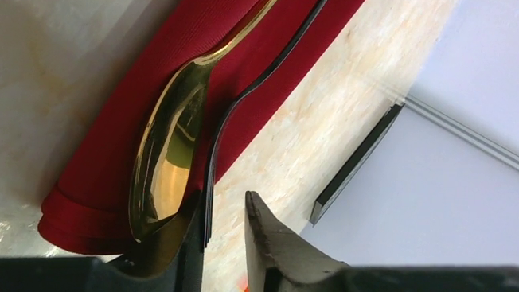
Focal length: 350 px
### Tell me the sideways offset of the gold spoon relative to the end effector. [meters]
Left: 0.017 meters

